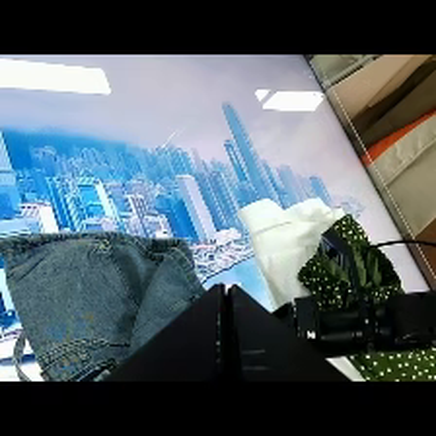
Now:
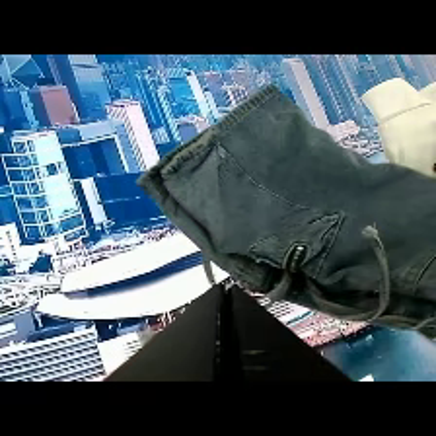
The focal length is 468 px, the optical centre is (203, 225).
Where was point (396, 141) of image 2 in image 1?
[272, 249]
